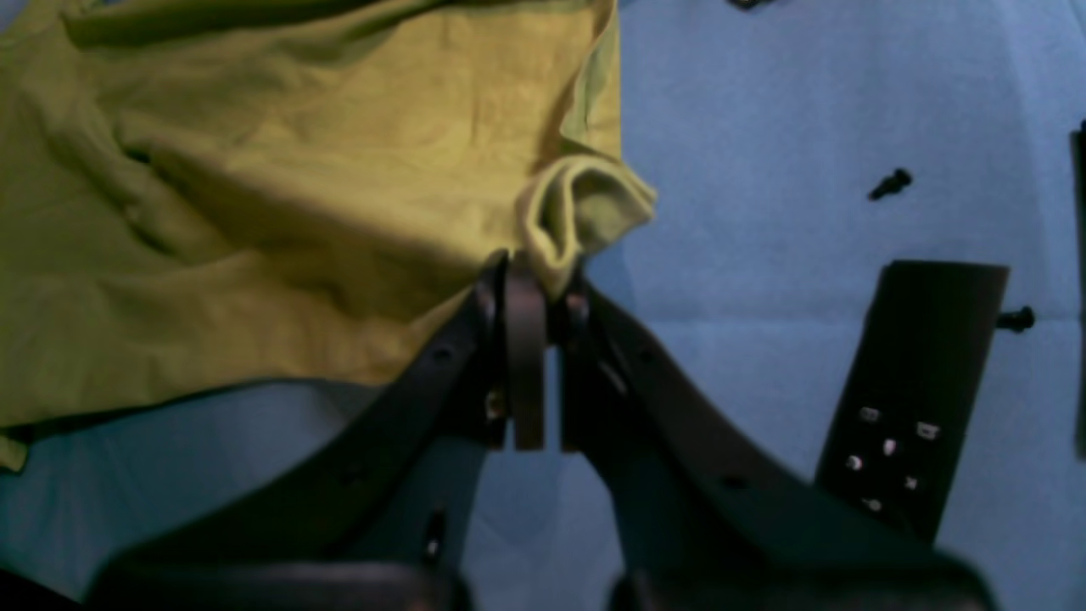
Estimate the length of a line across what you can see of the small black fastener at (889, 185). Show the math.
Physical size ≈ 2.1 cm
Edges: (870, 199), (908, 173)
Apparent size = √((908 - 870)² + (199 - 173)²) = 46 px
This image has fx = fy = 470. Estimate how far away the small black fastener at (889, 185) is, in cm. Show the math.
Depth = focal length × physical size / apparent size = 470 × 2.1 / 46 = 21.5 cm
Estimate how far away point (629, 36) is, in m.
0.26
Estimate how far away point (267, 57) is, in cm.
25.0
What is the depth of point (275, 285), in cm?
22.2
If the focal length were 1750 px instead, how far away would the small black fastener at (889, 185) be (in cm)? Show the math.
Depth = focal length × physical size / apparent size = 1750 × 2.1 / 46 = 79.9 cm
